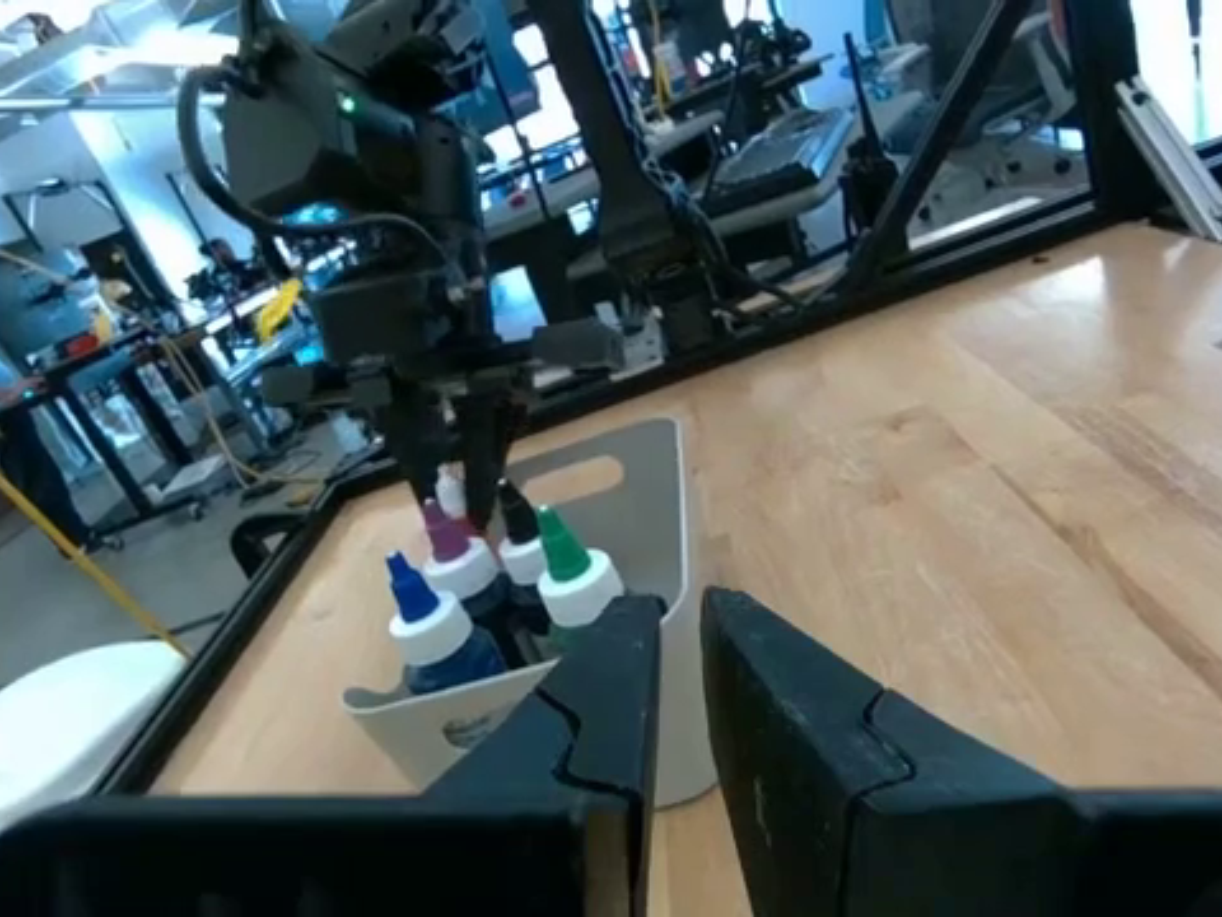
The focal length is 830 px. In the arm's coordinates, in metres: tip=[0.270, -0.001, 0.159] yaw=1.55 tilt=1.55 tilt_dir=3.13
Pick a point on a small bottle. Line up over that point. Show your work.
Small bottle: at (449, 650)
Spot straight below the gripper: below the image
Error right in the image ≈ -0.096 m
Error up in the image ≈ 0.153 m
Image right, in the arm's axes = (cos(yaw), sin(yaw)) = (cos(1.55), sin(1.55)) = (0.021, 1.000)
Image up, in the arm's axes = (-sin(yaw), cos(yaw)) = (-1.000, 0.021)
Move = error right × image right + error up × image up = -0.096 × (0.021, 1.000) + 0.153 × (-1.000, 0.021) = (-0.155, -0.093) m
Goal = tip + move = (0.270, -0.001) + (-0.155, -0.093) = (0.115, -0.094) m
Length of the move = √((-0.155)² + (-0.093)²) = 0.181 m
Lined up to begin with (within 0.02 m)? 0.181 ≥ 0.02, so no
